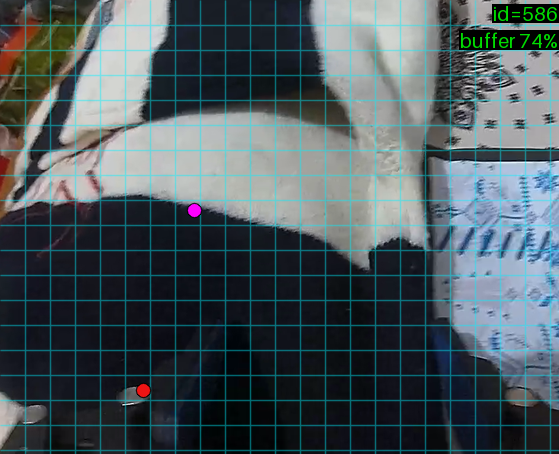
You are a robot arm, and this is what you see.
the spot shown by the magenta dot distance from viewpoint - 12.8cm
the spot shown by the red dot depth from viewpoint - 7.8cm
